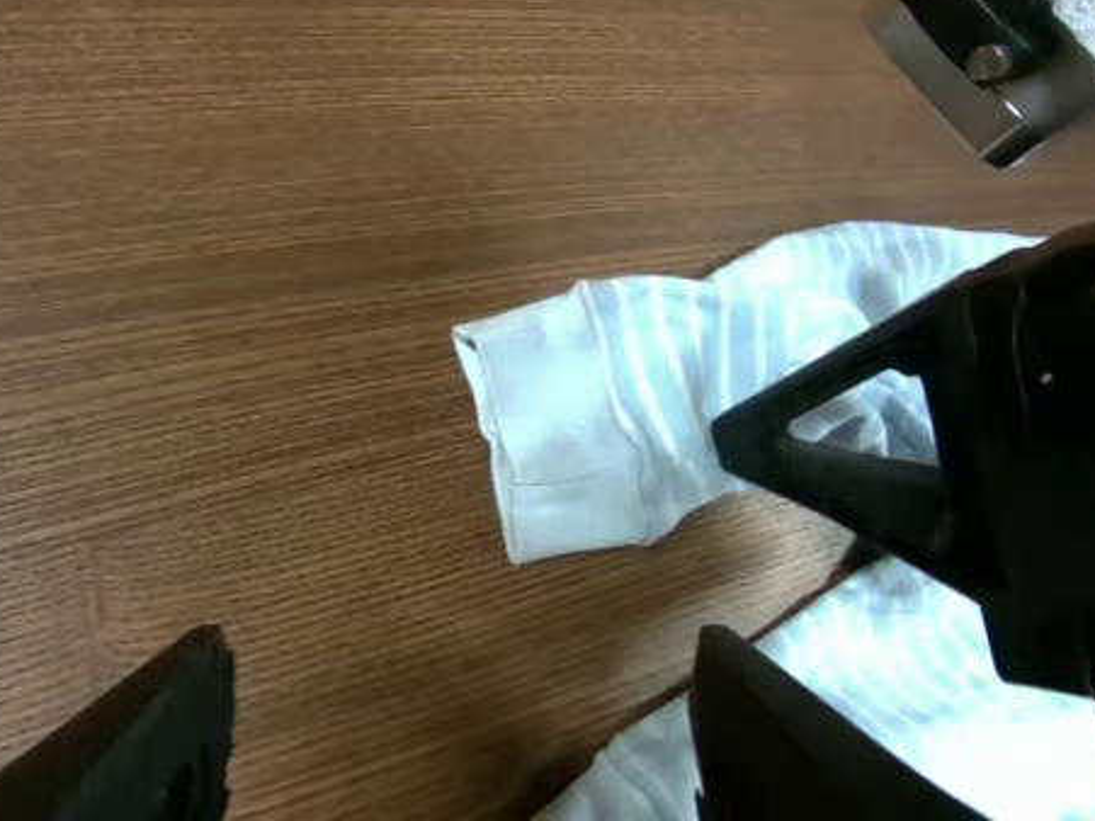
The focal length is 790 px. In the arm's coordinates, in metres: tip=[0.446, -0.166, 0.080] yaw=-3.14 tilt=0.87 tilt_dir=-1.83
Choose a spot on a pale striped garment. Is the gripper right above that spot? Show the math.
Pale striped garment: pixel (605, 370)
Where the gripper would land: (341, 675)
Offset right in the image ≈ 0.064 m
Offset up in the image ≈ 0.079 m
Image right, in the arm's axes = (cos(yaw), sin(yaw)) = (cos(-3.14), sin(-3.14)) = (-1.000, -0.002)
Image up, in the arm's axes = (-sin(yaw), cos(yaw)) = (0.002, -1.000)
Move = offset right × image right + offset up × image up = 0.064 × (-1.000, -0.002) + 0.079 × (0.002, -1.000) = (-0.064, -0.079) m
New position = tip + move = (0.446, -0.166) + (-0.064, -0.079) = (0.382, -0.245) m
Length of the move = √((-0.064)² + (-0.079)²) = 0.102 m
Lined up (within 0.02 m)? 0.102 ≥ 0.02, so no
